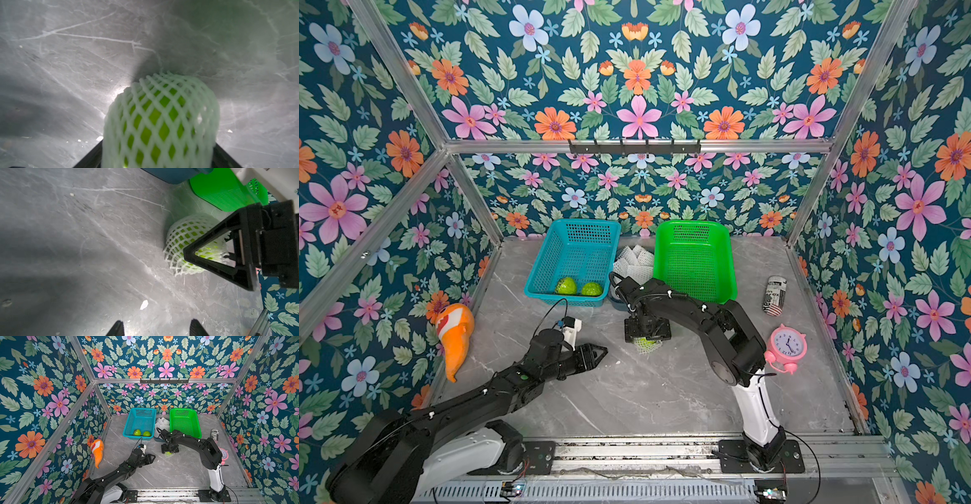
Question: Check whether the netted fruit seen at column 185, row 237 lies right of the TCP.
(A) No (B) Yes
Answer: B

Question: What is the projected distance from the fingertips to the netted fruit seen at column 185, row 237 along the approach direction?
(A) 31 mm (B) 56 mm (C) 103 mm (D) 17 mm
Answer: C

